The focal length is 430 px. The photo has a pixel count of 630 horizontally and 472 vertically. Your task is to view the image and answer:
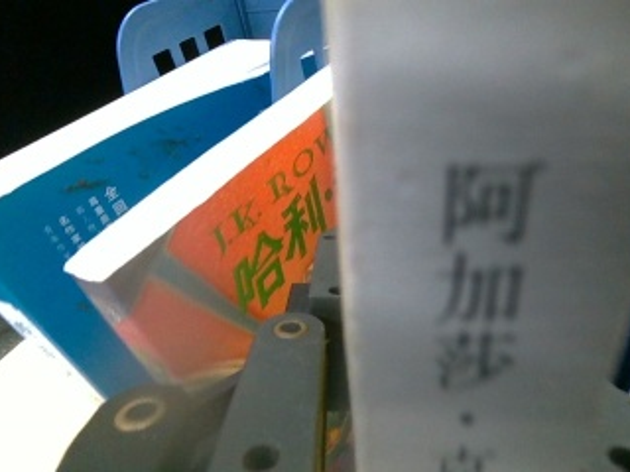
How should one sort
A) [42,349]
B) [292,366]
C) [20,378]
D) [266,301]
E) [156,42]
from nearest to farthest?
[292,366] < [266,301] < [42,349] < [156,42] < [20,378]

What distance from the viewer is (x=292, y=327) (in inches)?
3.05

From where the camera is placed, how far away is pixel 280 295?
15.0cm

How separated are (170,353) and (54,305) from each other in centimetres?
7.3

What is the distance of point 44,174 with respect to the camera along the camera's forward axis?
0.149 m

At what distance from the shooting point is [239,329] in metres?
0.128

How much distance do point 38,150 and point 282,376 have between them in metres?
0.148

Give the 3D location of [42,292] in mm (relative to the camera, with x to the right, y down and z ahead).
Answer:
(-94, 19, 155)

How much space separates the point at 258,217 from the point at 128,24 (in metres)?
0.126

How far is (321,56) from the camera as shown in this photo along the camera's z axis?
0.184 meters

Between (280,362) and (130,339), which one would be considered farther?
(130,339)

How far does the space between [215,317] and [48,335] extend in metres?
0.073

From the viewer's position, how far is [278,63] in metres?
0.165

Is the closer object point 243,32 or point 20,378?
point 243,32

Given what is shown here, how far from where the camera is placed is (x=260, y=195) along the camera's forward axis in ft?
0.443

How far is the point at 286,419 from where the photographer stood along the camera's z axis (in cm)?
5.7

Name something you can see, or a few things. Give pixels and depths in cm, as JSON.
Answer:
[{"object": "orange-covered book", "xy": [249, 236], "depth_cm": 13.4}]

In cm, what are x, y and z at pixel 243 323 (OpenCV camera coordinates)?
(-2.1, 2.6, 12.9)
